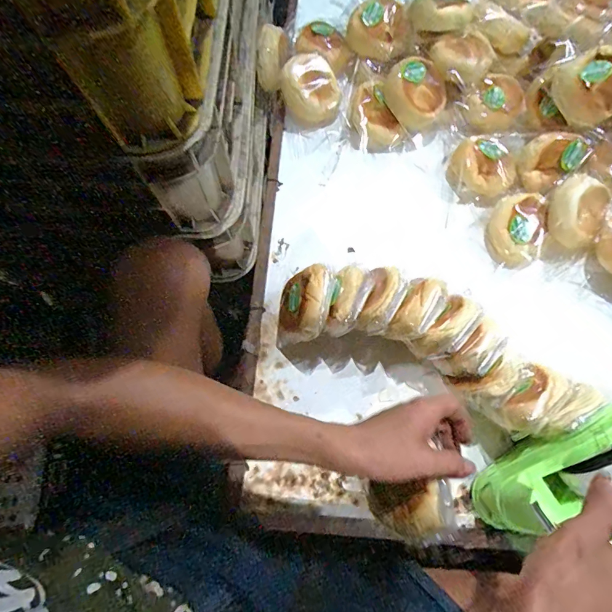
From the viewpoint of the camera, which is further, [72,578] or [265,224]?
[265,224]

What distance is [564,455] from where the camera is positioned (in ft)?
1.309

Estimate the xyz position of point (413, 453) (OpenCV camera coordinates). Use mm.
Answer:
(90, 123, 317)

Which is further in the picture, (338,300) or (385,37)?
(385,37)

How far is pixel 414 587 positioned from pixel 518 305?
384 mm

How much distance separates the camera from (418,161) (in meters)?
0.615

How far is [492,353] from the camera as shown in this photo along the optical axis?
444 millimetres

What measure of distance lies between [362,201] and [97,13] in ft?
1.484

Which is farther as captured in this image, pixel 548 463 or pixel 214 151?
pixel 548 463

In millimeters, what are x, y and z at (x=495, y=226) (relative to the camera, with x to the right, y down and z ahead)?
(274, -115, 550)

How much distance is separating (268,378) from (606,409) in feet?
1.279

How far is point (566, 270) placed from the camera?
54.1cm

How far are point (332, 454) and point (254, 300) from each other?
0.943ft

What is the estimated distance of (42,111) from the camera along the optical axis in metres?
0.232

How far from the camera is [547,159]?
1.807 feet

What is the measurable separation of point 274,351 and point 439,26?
21.93 inches

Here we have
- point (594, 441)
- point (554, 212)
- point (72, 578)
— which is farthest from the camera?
point (554, 212)

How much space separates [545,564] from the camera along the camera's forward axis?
25.5 centimetres

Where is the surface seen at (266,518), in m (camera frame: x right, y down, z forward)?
(-0.049, 0.261, 0.466)

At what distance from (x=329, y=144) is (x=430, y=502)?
0.531 m

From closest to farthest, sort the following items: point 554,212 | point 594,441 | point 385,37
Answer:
point 594,441
point 554,212
point 385,37

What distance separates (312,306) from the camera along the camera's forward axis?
45.4cm

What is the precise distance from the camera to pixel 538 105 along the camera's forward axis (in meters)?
0.586
